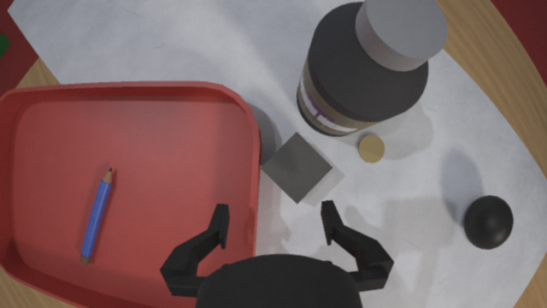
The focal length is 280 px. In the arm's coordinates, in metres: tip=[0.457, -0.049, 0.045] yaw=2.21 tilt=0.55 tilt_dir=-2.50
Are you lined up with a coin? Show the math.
Coin: at (371, 149)
Where the gripper would land: (274, 197)
Gap right in the image ≈ 0.069 m
Gap up in the image ≈ 0.031 m
Image right, in the arm's axes = (cos(yaw), sin(yaw)) = (cos(2.21), sin(2.21)) = (-0.597, 0.803)
Image up, in the arm's axes = (-sin(yaw), cos(yaw)) = (-0.803, -0.597)
Move = gap right × image right + gap up × image up = 0.069 × (-0.597, 0.803) + 0.031 × (-0.803, -0.597) = (-0.066, 0.037) m
New position = tip + move = (0.457, -0.049) + (-0.066, 0.037) = (0.391, -0.012) m
Length of the move = √((-0.066)² + 0.037²) = 0.076 m
Lined up (within 0.02 m)? 0.076 ≥ 0.02, so no
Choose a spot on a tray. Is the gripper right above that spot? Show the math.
Tray: at (150, 194)
Where the gripper would land: (274, 197)
Gap right in the image ≈ -0.091 m
Gap up in the image ≈ 0.004 m
Image right, in the arm's axes = (cos(yaw), sin(yaw)) = (cos(2.21), sin(2.21)) = (-0.597, 0.803)
Image up, in the arm's axes = (-sin(yaw), cos(yaw)) = (-0.803, -0.597)
Move = gap right × image right + gap up × image up = -0.091 × (-0.597, 0.803) + 0.004 × (-0.803, -0.597) = (0.051, -0.075) m
New position = tip + move = (0.457, -0.049) + (0.051, -0.075) = (0.508, -0.124) m
Length of the move = √(0.051² + (-0.075)²) = 0.091 m
Lined up (within 0.02 m)? 0.091 ≥ 0.02, so no
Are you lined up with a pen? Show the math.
Pen: at (96, 217)
Where the gripper would land: (274, 197)
Gap right in the image ≈ -0.137 m
Gap up in the image ≈ -0.014 m
Image right, in the arm's axes = (cos(yaw), sin(yaw)) = (cos(2.21), sin(2.21)) = (-0.597, 0.803)
Image up, in the arm's axes = (-sin(yaw), cos(yaw)) = (-0.803, -0.597)
Move = gap right × image right + gap up × image up = -0.137 × (-0.597, 0.803) + (-0.014) × (-0.803, -0.597) = (0.093, -0.102) m
New position = tip + move = (0.457, -0.049) + (0.093, -0.102) = (0.550, -0.151) m
Length of the move = √(0.093² + (-0.102)²) = 0.138 m
Lined up (within 0.02 m)? 0.138 ≥ 0.02, so no
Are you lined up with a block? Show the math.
Block: at (297, 168)
Where the gripper would land: (274, 197)
Gap right in the image ≈ 0.014 m
Gap up in the image ≈ 0.020 m
Image right, in the arm's axes = (cos(yaw), sin(yaw)) = (cos(2.21), sin(2.21)) = (-0.597, 0.803)
Image up, in the arm's axes = (-sin(yaw), cos(yaw)) = (-0.803, -0.597)
Move = gap right × image right + gap up × image up = 0.014 × (-0.597, 0.803) + 0.020 × (-0.803, -0.597) = (-0.024, -0.001) m
New position = tip + move = (0.457, -0.049) + (-0.024, -0.001) = (0.433, -0.050) m
Length of the move = √((-0.024)² + (-0.001)²) = 0.024 m
Lined up (within 0.02 m)? 0.024 ≥ 0.02, so no
